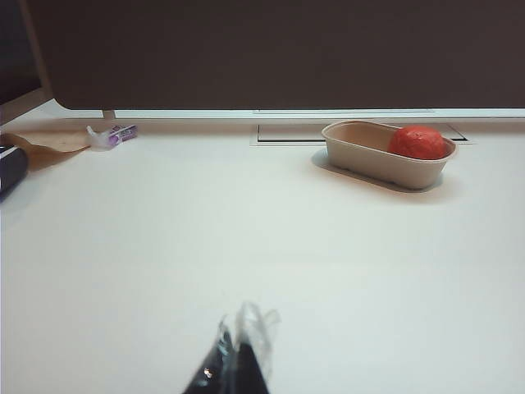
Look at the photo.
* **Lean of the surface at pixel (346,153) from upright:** 15°
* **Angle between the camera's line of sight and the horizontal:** 29°
